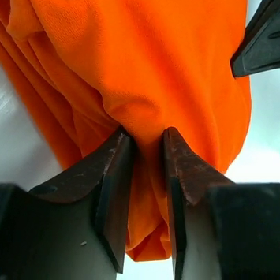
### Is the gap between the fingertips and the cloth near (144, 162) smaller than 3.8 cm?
yes

